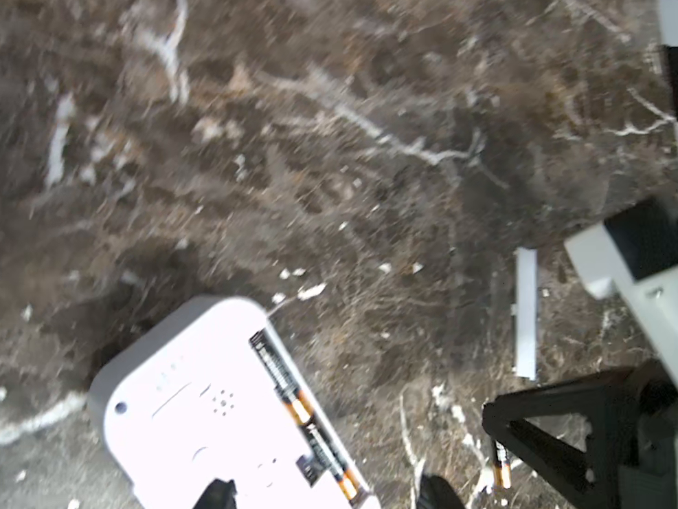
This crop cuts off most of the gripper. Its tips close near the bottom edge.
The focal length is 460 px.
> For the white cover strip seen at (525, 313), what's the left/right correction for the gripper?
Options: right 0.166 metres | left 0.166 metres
right 0.166 metres
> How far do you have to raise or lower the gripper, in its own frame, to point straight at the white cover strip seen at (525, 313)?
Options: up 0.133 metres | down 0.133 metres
down 0.133 metres
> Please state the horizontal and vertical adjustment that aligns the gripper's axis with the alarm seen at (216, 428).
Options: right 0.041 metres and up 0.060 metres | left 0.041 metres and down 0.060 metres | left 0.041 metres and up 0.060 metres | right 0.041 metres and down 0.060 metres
left 0.041 metres and down 0.060 metres
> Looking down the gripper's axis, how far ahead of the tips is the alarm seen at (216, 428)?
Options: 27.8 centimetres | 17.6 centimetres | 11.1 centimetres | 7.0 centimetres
7.0 centimetres
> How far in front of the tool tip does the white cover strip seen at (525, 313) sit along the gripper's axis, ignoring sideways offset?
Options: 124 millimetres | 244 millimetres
244 millimetres
